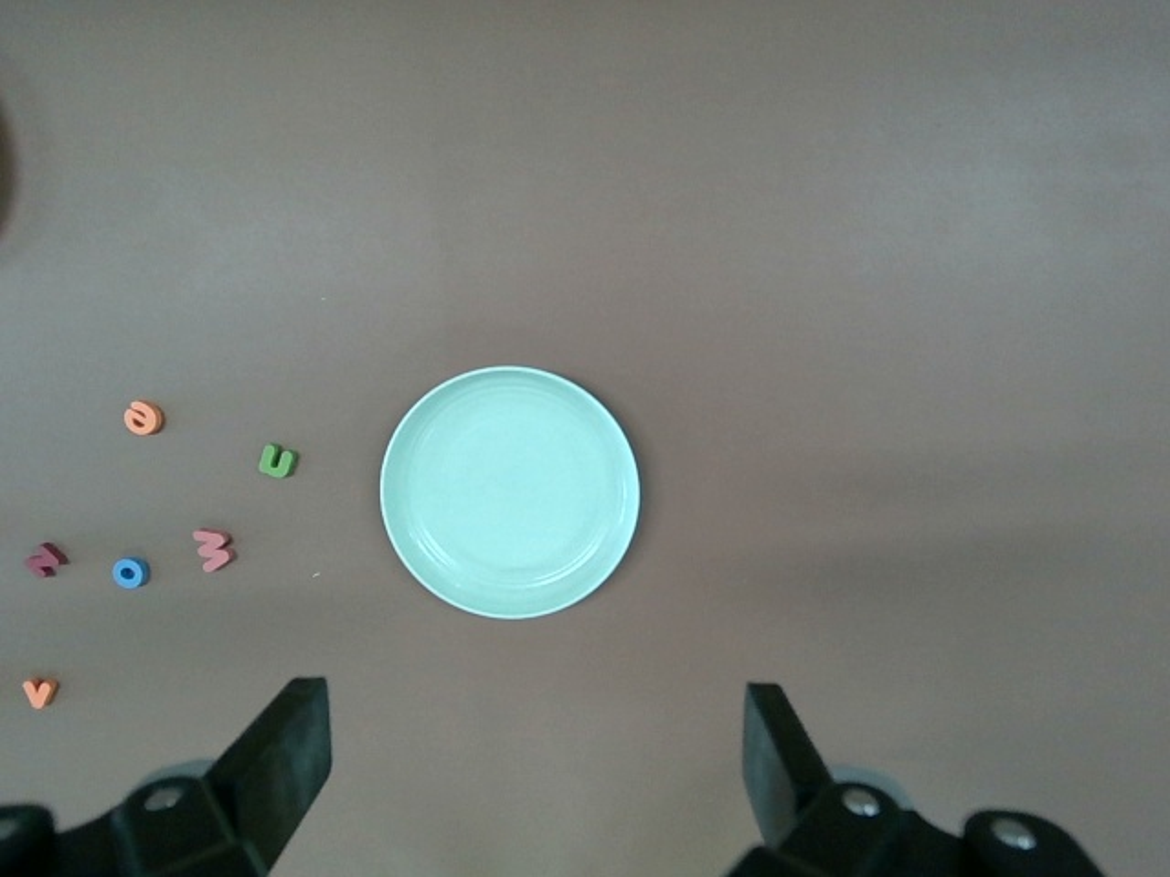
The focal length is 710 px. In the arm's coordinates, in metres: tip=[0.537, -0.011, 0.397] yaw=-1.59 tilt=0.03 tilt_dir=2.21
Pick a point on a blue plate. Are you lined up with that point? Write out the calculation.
Blue plate: pixel (509, 470)
Spot straight below the gripper: (584, 449)
Gap right in the image: about -0.060 m
Gap up in the image: about -0.016 m
Image right, in the arm's axes = (cos(yaw), sin(yaw)) = (cos(-1.59), sin(-1.59)) = (-0.019, -1.000)
Image up, in the arm's axes = (-sin(yaw), cos(yaw)) = (1.000, -0.019)
Move = gap right * image right + gap up * image up = -0.060 * (-0.019, -1.000) + (-0.016) * (1.000, -0.019) = (-0.015, 0.060) m
Goal = tip + move = (0.537, -0.011) + (-0.015, 0.060) = (0.522, 0.049) m
Length of the move = sqrt((-0.015)^2 + 0.060^2) = 0.062 m
Lined up (within 0.02 m)? 0.062 >= 0.02, so no
